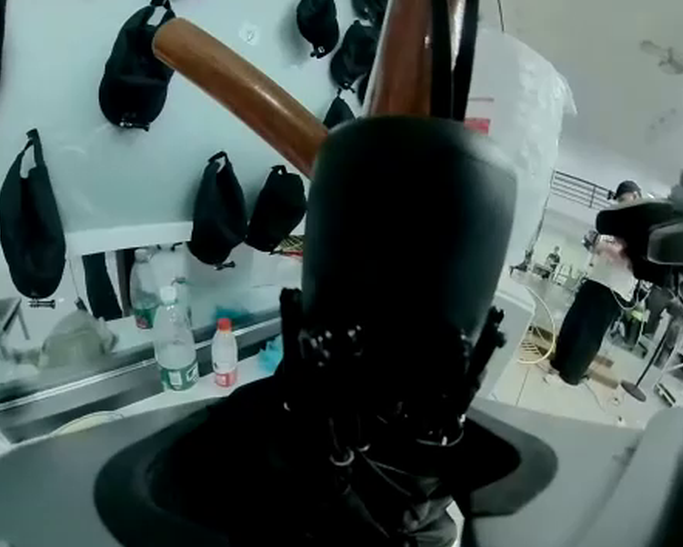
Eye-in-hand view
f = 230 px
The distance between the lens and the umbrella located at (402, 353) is 68 mm.
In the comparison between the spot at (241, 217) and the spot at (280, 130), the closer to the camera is the spot at (280, 130).
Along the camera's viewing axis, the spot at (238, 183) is 529 mm out.
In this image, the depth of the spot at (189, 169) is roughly 455 mm.
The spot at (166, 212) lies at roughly 448 mm from the camera.
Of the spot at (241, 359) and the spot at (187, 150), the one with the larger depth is the spot at (241, 359).
